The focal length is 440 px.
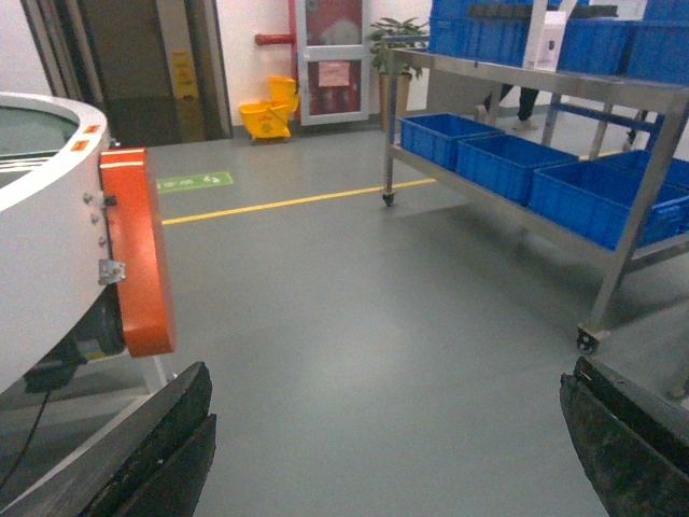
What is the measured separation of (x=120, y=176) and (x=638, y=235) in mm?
1414

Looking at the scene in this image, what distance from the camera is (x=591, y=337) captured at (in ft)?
4.987

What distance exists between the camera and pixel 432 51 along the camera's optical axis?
2.245 m

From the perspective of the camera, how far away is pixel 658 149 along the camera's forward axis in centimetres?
118.7

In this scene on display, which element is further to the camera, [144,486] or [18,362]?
[18,362]

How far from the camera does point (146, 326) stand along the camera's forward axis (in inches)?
34.68

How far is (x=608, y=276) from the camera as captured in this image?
141.8cm

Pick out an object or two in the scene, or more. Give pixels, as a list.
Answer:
- orange-guarded white conveyor (64,238)

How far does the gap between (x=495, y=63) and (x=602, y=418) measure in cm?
203.8

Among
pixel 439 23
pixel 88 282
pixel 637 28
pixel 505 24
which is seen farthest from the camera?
pixel 439 23

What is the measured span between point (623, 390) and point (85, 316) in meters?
0.971

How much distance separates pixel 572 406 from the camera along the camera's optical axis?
96 millimetres

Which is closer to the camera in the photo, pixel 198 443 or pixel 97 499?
pixel 97 499

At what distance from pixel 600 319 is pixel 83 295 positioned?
1.509m

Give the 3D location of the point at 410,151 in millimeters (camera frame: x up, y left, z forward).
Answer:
(650, -307, 2378)

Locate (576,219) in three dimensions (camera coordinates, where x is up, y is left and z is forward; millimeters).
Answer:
(181, -784, 1534)

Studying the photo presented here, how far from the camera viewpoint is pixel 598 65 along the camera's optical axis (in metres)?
1.562

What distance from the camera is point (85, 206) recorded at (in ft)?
2.607
